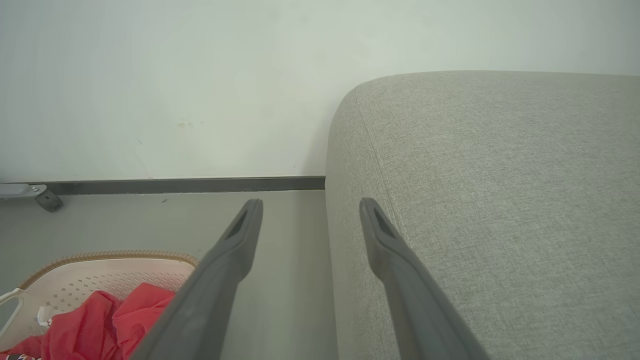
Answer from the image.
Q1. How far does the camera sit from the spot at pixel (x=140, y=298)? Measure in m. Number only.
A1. 0.357

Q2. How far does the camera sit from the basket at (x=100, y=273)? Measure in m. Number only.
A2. 0.393

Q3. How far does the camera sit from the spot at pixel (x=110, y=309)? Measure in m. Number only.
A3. 0.377

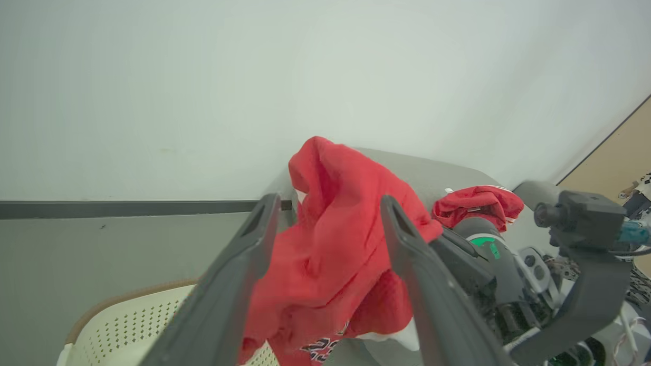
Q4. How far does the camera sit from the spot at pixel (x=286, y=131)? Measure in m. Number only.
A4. 0.679

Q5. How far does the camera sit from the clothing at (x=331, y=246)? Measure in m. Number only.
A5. 0.153

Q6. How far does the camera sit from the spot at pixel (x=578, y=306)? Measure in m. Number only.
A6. 0.141

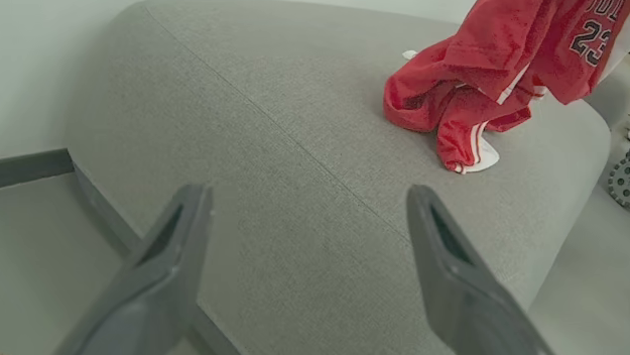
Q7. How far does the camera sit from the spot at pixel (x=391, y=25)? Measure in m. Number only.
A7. 0.823

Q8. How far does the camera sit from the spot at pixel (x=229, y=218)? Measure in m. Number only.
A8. 0.482

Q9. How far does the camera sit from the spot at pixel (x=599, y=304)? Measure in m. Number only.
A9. 1.080

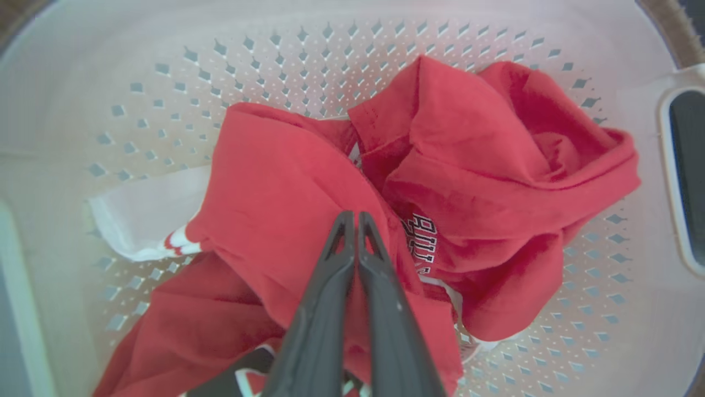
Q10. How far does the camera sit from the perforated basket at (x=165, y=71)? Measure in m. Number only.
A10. 0.125

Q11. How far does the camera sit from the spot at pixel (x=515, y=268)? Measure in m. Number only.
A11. 0.147

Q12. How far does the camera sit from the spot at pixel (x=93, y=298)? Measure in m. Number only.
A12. 0.099

